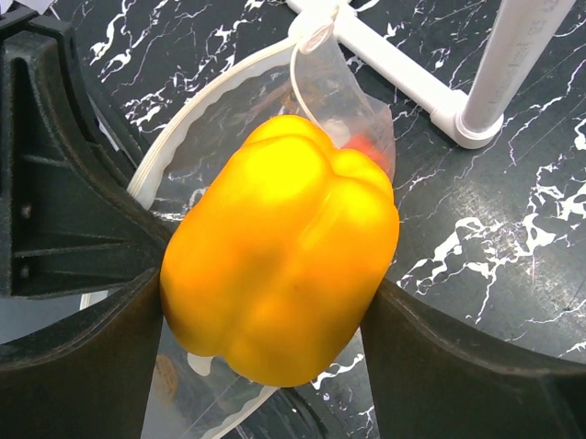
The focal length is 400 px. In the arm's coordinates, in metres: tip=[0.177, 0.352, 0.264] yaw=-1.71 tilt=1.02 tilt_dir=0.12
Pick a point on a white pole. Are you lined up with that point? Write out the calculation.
White pole: at (528, 20)
Going straight down, the gripper lands at: (262, 275)
Gap right in the image ≈ 0.099 m
Gap up in the image ≈ 0.099 m
Image right, in the arm's axes = (cos(yaw), sin(yaw)) = (cos(-1.71), sin(-1.71)) = (-0.139, -0.990)
Image up, in the arm's axes = (-sin(yaw), cos(yaw)) = (0.990, -0.139)
Move = gap right × image right + gap up × image up = 0.099 × (-0.139, -0.990) + 0.099 × (0.990, -0.139) = (0.084, -0.112) m
Goal = tip + move = (0.177, 0.352) + (0.084, -0.112) = (0.261, 0.240) m
Length of the move = √(0.084² + (-0.112)²) = 0.140 m
Lined up (within 0.02 m)? 0.140 ≥ 0.02, so no
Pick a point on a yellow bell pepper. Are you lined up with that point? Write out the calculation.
Yellow bell pepper: at (281, 248)
Going straight down, the gripper lands at: (262, 275)
Gap right in the image ≈ 0.019 m
Gap up in the image ≈ 0.009 m
Image right, in the arm's axes = (cos(yaw), sin(yaw)) = (cos(-1.71), sin(-1.71)) = (-0.139, -0.990)
Image up, in the arm's axes = (-sin(yaw), cos(yaw)) = (0.990, -0.139)
Move = gap right × image right + gap up × image up = 0.019 × (-0.139, -0.990) + 0.009 × (0.990, -0.139) = (0.006, -0.020) m
Goal = tip + move = (0.177, 0.352) + (0.006, -0.020) = (0.183, 0.332) m
Length of the move = √(0.006² + (-0.020)²) = 0.021 m
Lined up (within 0.02 m)? 0.021 ≥ 0.02, so no
